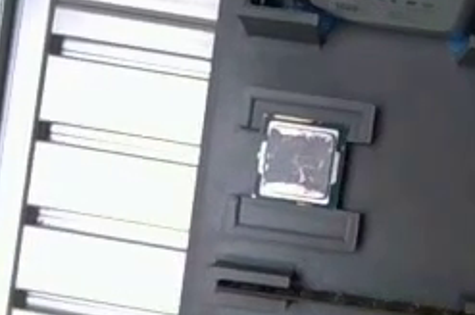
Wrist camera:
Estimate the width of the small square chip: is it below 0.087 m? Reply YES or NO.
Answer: YES.
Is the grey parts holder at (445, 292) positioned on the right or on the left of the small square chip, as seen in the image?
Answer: Right.
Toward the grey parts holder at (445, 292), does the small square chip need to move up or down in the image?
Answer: Down.
